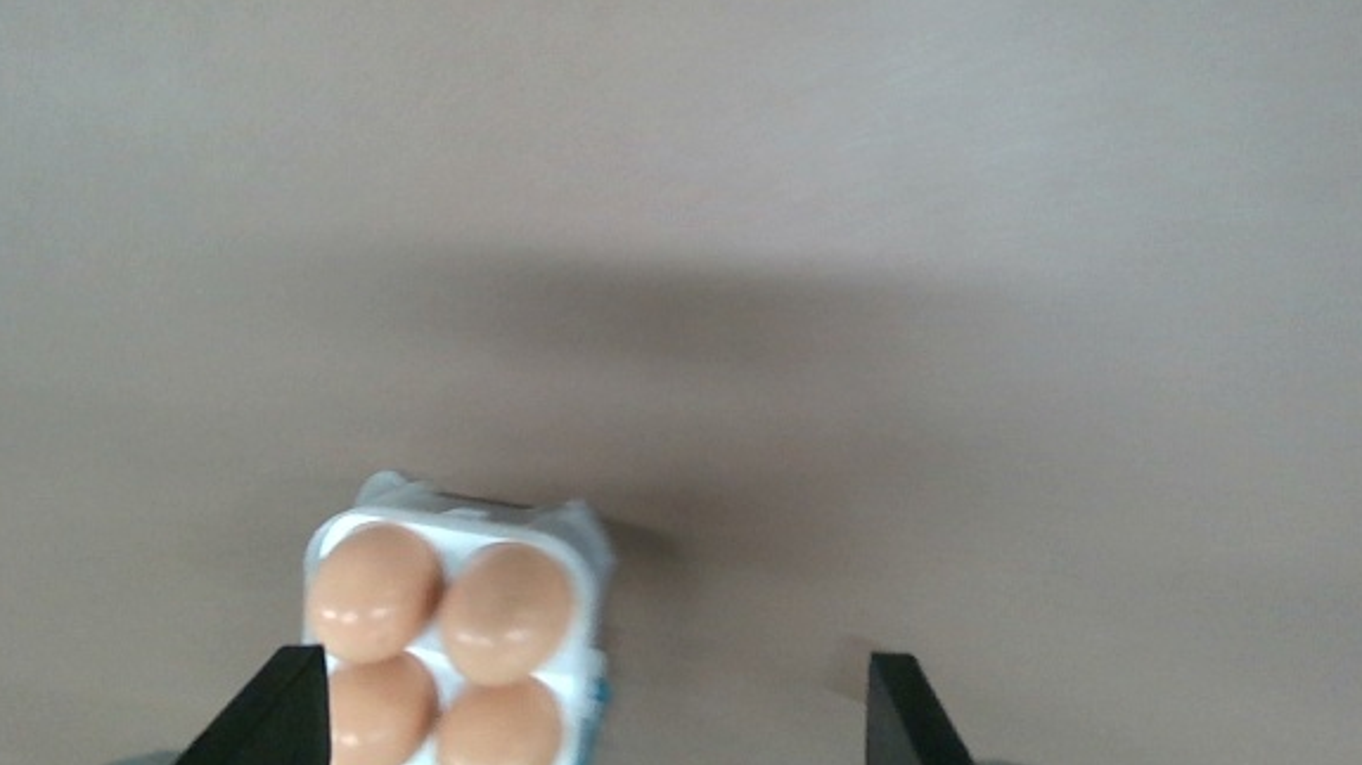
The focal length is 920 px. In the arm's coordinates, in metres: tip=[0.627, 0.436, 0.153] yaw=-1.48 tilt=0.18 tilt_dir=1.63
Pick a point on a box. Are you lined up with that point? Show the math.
Box: at (453, 657)
Going straight down, the gripper lands at: (715, 456)
Gap right in the image: about -0.080 m
Gap up in the image: about -0.058 m
Image right, in the arm's axes = (cos(yaw), sin(yaw)) = (cos(-1.48), sin(-1.48)) = (0.091, -0.996)
Image up, in the arm's axes = (-sin(yaw), cos(yaw)) = (0.996, 0.091)
Move = gap right * image right + gap up * image up = -0.080 * (0.091, -0.996) + (-0.058) * (0.996, 0.091) = (-0.065, 0.074) m
New position = tip + move = (0.627, 0.436) + (-0.065, 0.074) = (0.562, 0.510) m
Distance to move = sqrt((-0.065)^2 + 0.074^2) = 0.098 m
Lined up (within 0.02 m)? 0.098 >= 0.02, so no
